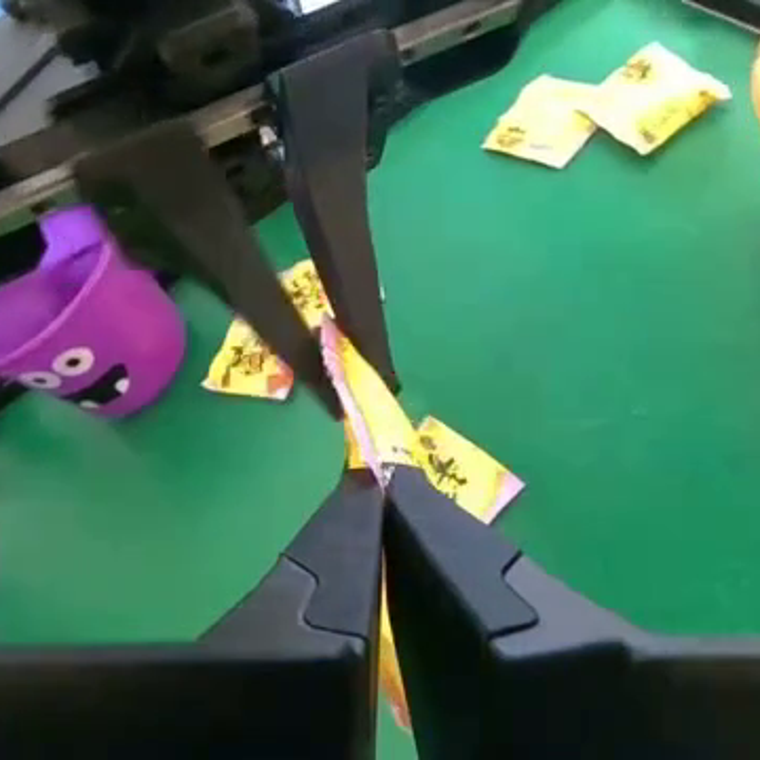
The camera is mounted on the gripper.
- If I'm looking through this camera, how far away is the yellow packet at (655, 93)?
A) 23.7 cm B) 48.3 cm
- B
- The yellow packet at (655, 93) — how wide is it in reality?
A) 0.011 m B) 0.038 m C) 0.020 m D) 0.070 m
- D
